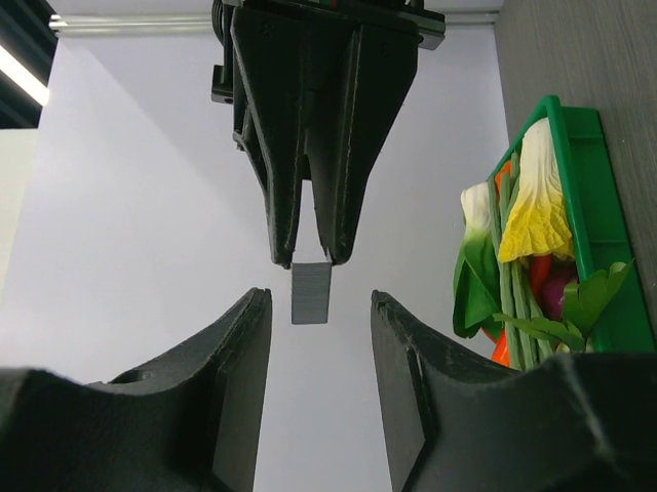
The depth at the surface at (133,282) is 28 in.
Measured from the camera, the closer of the surface at (497,123) and the staples seen at (312,292) is the staples seen at (312,292).
Taking the surface at (387,384) as the reference, the surface at (337,364) is farther away by 21 in.
Straight-line distance, the staples seen at (312,292) to the surface at (425,149): 27 in.
The distance from the surface at (387,384) to the surface at (140,84) is 35 in.
The estimated depth of the surface at (425,149) from the camera is 30 in.
In camera coordinates, the surface at (256,251) has a depth of 28 in.
In camera coordinates, the surface at (140,84) has a depth of 32 in.
